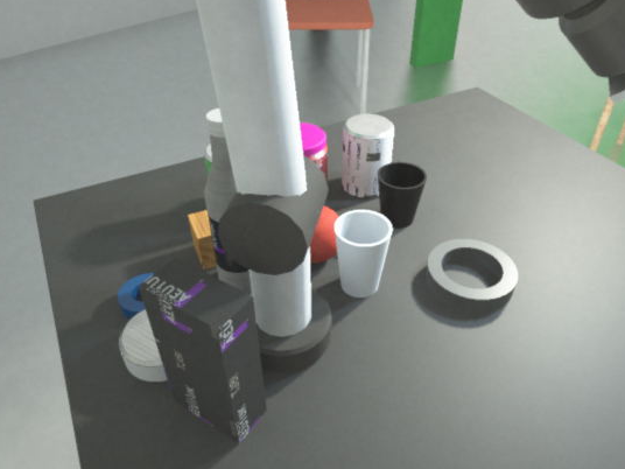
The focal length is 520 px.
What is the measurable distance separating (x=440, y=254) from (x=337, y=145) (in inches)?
13.53

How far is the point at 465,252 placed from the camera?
0.687 metres

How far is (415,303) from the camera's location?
2.096ft

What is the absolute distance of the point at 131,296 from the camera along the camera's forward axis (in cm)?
62.8

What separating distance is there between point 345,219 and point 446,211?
221mm

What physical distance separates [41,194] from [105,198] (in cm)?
147.4

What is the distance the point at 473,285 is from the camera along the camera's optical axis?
2.171ft

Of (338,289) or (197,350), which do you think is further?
(338,289)

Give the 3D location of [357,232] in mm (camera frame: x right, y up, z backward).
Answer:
(56, 2, -647)

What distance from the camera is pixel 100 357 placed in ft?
1.917

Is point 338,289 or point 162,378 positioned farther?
point 338,289

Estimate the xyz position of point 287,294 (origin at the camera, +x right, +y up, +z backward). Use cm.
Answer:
(-2.5, -5.9, -52.0)

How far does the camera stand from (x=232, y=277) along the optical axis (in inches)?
24.88

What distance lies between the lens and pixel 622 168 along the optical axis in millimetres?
866

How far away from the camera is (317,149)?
0.735m

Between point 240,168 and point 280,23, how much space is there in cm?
12.0

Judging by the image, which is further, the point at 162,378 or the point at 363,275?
the point at 363,275
